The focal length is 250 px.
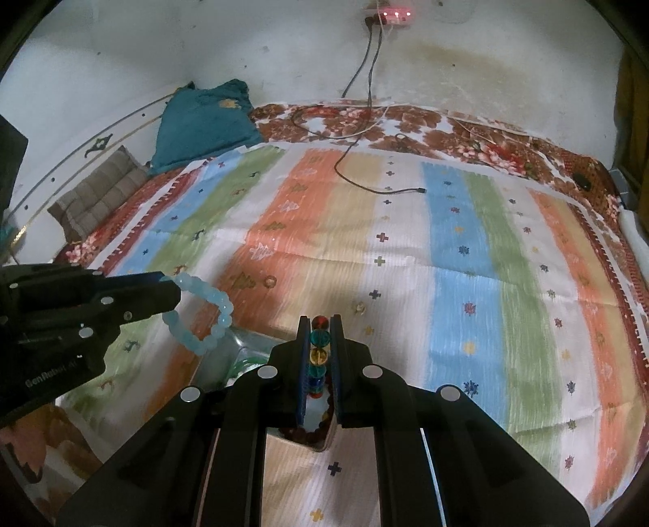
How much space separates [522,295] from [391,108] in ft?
2.62

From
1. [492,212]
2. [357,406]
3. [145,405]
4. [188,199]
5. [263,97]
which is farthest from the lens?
[263,97]

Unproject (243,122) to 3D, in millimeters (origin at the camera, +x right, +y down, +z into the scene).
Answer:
(-284, -509, 755)

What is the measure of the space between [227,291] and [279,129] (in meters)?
0.69

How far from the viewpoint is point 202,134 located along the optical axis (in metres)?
0.70

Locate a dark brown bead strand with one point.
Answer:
(321, 434)

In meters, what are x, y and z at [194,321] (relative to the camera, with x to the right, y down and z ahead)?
(-0.179, 0.078, 0.307)

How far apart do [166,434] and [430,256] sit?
0.39m

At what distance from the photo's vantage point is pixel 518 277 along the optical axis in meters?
0.33

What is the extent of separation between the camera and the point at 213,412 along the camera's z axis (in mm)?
61

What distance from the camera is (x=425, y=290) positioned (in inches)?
12.79

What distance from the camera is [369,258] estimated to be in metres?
0.38

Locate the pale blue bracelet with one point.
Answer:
[203,312]

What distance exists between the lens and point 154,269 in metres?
0.39

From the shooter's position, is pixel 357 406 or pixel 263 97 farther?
pixel 263 97

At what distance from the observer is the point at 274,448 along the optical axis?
205 millimetres

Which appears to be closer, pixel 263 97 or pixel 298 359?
pixel 298 359

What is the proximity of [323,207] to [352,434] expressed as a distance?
387mm

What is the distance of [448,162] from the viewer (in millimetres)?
594
